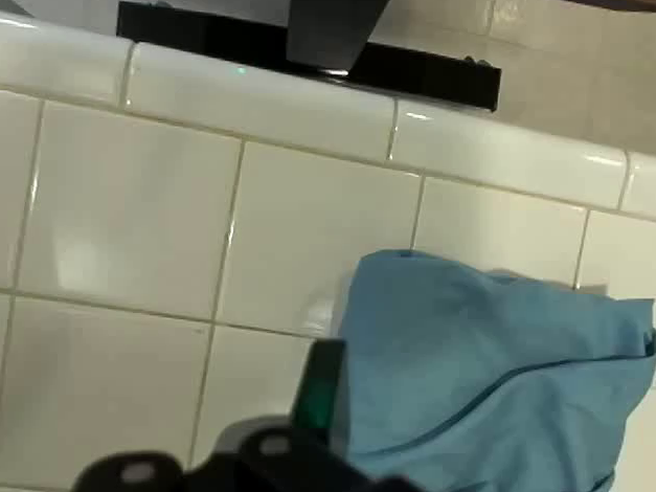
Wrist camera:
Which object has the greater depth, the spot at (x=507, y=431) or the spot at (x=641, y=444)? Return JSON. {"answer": "spot at (x=641, y=444)"}
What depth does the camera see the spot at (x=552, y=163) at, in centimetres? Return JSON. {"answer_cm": 47.3}
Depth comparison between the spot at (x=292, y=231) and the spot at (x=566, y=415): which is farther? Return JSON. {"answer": "spot at (x=292, y=231)"}
